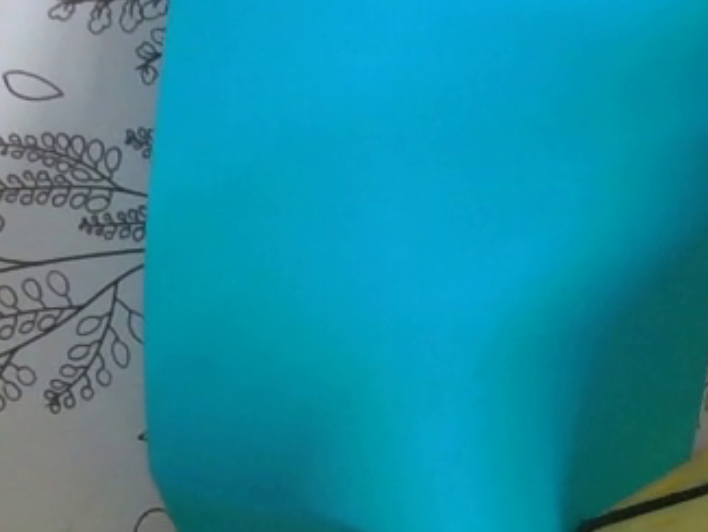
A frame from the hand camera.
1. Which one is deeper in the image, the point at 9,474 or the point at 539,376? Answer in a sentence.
The point at 539,376 is the farther one.
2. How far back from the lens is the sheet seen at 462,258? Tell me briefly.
Depth: 12.0 centimetres.
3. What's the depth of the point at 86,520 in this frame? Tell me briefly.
Estimated at 10.1 centimetres.
